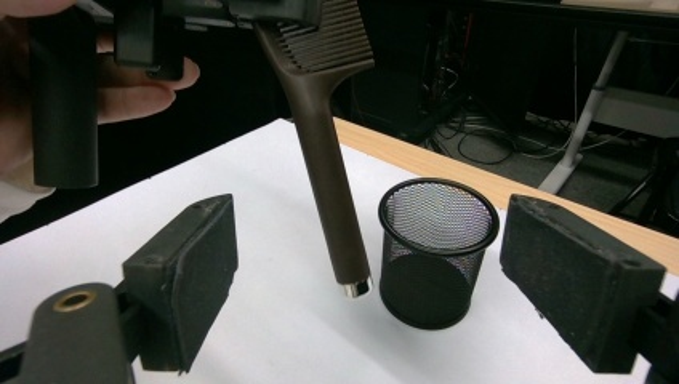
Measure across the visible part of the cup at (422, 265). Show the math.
Real span: about 12.5 cm
Edges: (404, 321), (450, 182)
Apparent span = sqrt((450 - 404)^2 + (321 - 182)^2) = 146 px
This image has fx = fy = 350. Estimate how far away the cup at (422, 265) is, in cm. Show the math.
Depth = focal length * real span / apparent span = 350 * 12.5 / 146 = 30.0 cm
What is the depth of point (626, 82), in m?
1.64
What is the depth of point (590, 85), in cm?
166.9
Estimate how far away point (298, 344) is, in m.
0.29
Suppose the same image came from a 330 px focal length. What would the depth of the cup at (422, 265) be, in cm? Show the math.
Depth = focal length * real span / apparent span = 330 * 12.5 / 146 = 28.3 cm
